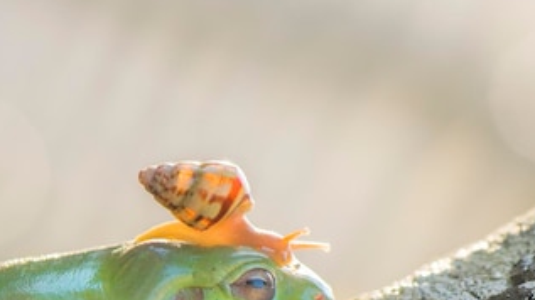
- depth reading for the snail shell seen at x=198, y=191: 19 cm.
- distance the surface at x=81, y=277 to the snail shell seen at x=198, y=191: 2 cm.
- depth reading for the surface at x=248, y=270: 20 cm.
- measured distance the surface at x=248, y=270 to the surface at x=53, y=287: 3 cm.
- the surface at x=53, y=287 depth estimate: 19 cm.
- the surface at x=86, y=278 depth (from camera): 19 cm.
